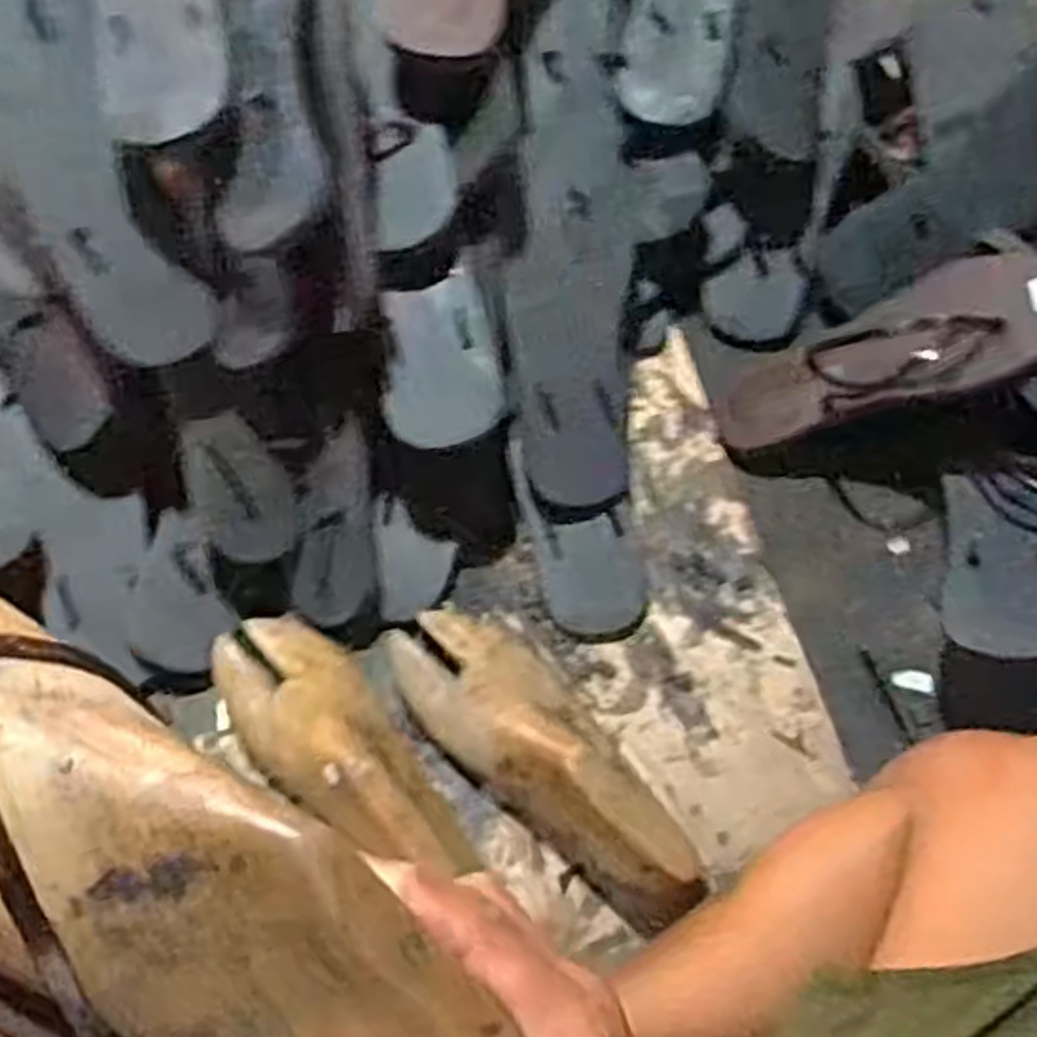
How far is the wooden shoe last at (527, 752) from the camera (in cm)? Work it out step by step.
Edges: (407, 622), (695, 908)
Real size ≈ 24.6 cm
Size in the image = √((695 - 407)² + (908 - 622)²) = 406 px
Focal length ≈ 1130 px
Distance = focal length × real size / size in the image = 1130 × 24.6 / 406 = 68.5 cm
